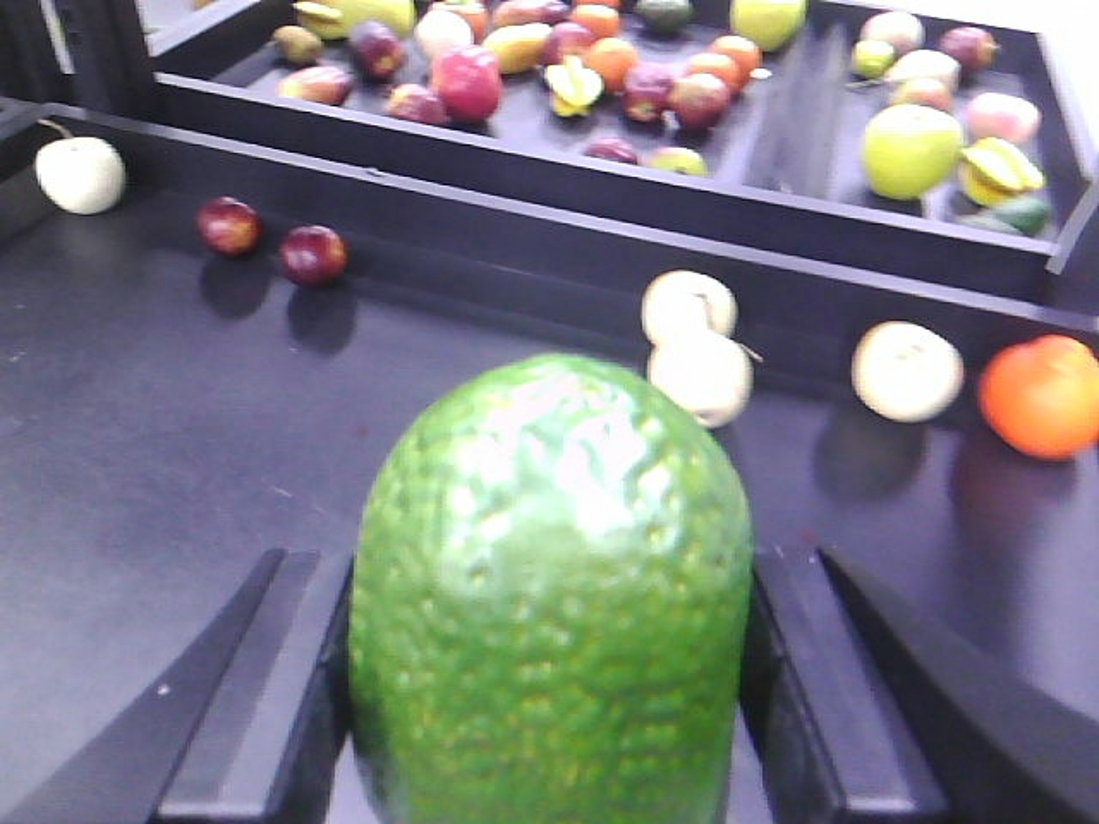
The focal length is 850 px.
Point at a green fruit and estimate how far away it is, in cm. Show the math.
Position in the image: (555, 558)
Opposite edges: (354, 588), (747, 588)
Size in the image = 747 - 354 = 393 px
Real size: about 5.1 cm
Distance = focal length * real size / size in the image = 850 * 5.1 / 393 = 11.0 cm
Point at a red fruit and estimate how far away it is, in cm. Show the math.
Position in the image: (230, 227)
Opposite edges: (215, 251), (241, 200)
Size in the image = sqrt((241 - 215)^2 + (251 - 200)^2) = 57 px
Real size: about 5.8 cm
Distance = focal length * real size / size in the image = 850 * 5.8 / 57 = 86.5 cm
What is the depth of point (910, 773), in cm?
8.6
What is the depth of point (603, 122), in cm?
118.2
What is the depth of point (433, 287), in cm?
87.9
